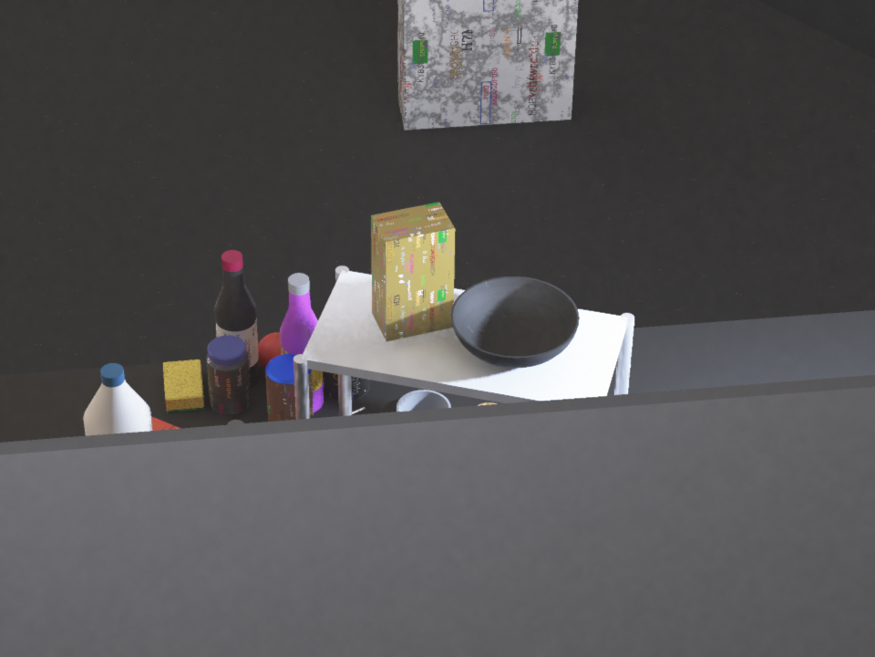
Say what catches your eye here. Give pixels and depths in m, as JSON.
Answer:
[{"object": "bowl", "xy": [514, 321], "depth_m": 2.886}, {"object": "jar", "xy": [228, 375], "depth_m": 3.134}]

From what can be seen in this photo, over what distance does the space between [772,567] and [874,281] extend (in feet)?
7.06

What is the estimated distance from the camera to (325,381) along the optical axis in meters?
3.21

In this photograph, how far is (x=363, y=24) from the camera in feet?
17.70

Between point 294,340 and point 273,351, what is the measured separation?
0.13 m

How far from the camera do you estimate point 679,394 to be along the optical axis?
2386 millimetres

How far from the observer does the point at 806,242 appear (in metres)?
4.72

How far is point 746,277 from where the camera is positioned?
15.162 feet

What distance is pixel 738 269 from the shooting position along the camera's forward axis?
464.3 centimetres

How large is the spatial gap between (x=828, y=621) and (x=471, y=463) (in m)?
0.55

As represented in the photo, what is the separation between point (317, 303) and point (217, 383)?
4.591ft

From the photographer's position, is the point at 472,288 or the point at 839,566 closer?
the point at 839,566

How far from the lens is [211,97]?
513.6cm

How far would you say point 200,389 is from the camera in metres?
3.19

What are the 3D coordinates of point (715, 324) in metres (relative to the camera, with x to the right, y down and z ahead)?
(0.435, -0.006, 3.365)

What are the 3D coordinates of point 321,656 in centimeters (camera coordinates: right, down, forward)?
(-13.8, 39.0, 256.6)

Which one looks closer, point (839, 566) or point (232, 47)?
point (839, 566)
